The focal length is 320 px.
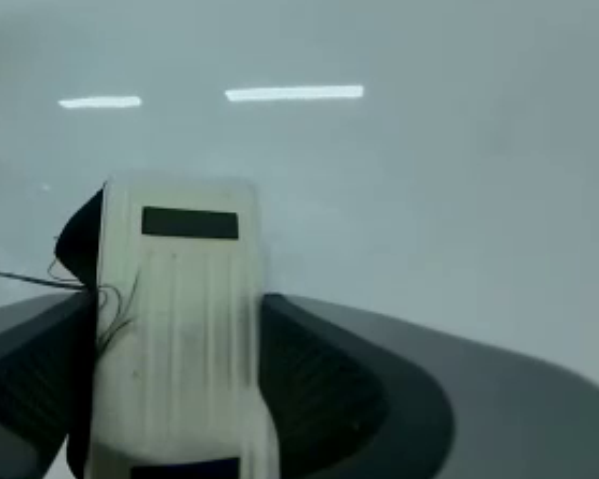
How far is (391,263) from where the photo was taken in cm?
16.0

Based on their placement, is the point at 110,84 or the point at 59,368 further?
the point at 110,84

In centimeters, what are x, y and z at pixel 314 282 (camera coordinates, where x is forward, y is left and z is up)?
(15.8, -0.7, -1.9)

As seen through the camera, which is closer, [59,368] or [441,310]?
[59,368]

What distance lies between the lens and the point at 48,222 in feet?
0.493

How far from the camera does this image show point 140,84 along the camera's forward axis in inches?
6.31

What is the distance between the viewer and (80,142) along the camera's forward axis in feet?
0.508

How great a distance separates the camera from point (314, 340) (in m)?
0.084

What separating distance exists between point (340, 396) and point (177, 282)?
5.4 cm

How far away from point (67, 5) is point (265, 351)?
274 millimetres

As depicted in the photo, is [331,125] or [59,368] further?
[331,125]

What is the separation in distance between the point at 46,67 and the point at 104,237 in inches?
7.03

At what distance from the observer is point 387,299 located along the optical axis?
15.9 cm

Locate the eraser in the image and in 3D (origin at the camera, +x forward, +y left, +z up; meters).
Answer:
[170,340], at (0.095, 0.036, -0.032)

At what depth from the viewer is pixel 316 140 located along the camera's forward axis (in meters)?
0.163

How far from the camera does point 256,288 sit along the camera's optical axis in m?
0.108

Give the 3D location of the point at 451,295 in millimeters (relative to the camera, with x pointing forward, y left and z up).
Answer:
(161, -70, -27)
